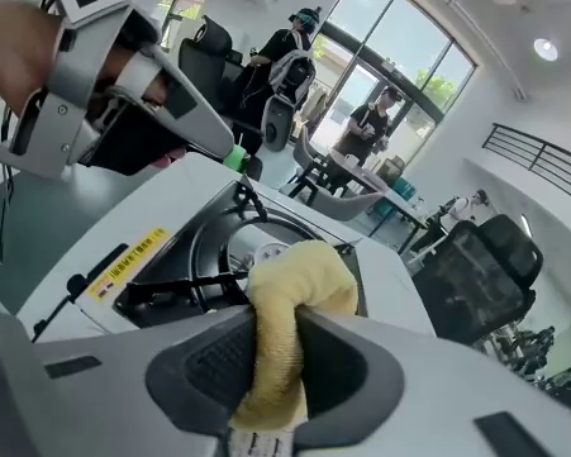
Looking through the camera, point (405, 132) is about 360.6 centimetres away.
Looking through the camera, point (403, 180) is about 324.2 centimetres away.
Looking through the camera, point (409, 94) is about 312.5 centimetres away.
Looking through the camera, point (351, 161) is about 142.6 centimetres away.
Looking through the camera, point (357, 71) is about 306.6 centimetres away.
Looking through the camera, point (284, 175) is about 265.2 centimetres away.
